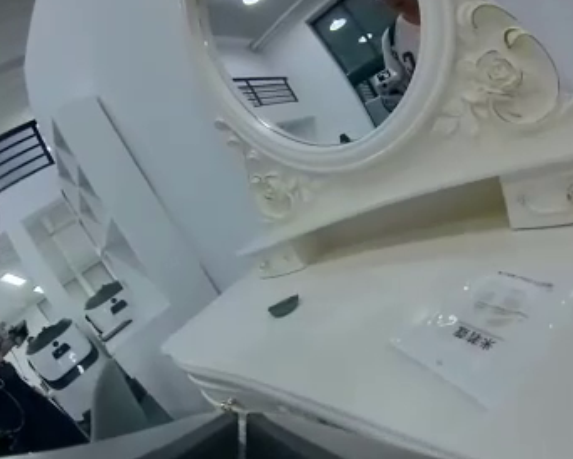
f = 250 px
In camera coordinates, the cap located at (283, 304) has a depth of 406 millimetres.
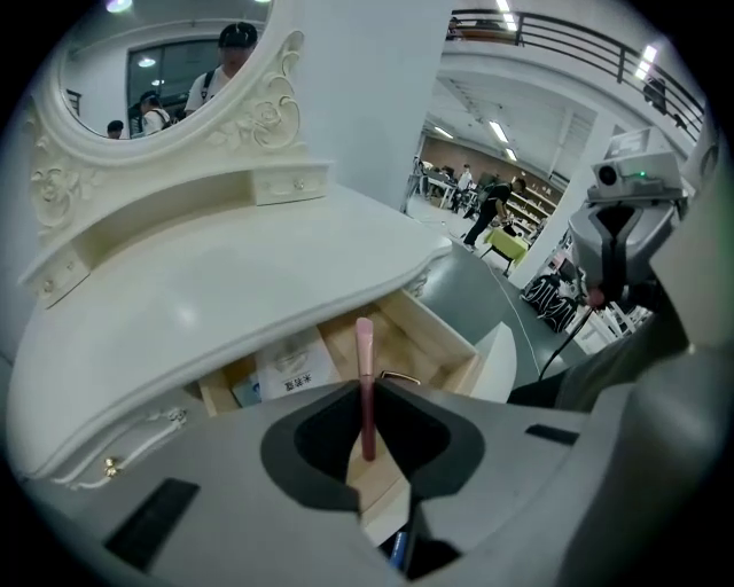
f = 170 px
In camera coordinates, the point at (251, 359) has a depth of 228 millimetres.
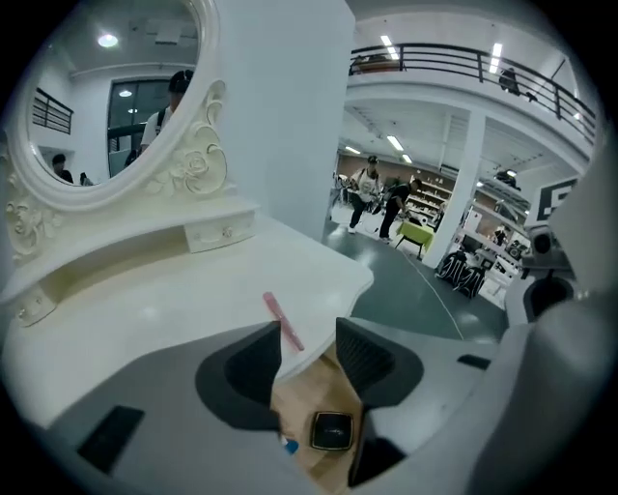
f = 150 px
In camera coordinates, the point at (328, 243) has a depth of 2262 millimetres.
